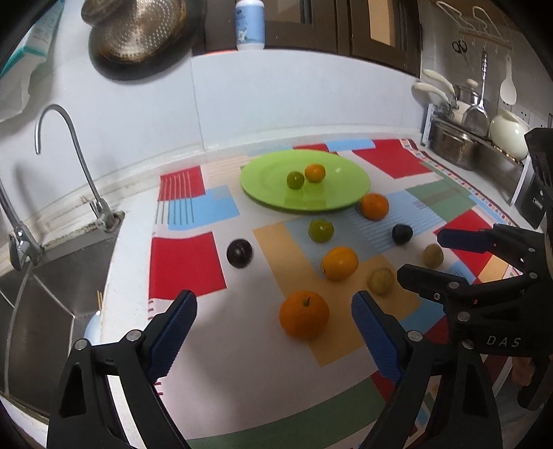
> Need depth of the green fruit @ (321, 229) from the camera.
Around 23.4 centimetres.
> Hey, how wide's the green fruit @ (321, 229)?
Just about 3.0 centimetres.
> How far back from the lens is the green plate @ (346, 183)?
33.5 centimetres, roughly.
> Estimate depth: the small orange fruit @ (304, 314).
Depth: 14.7 centimetres.
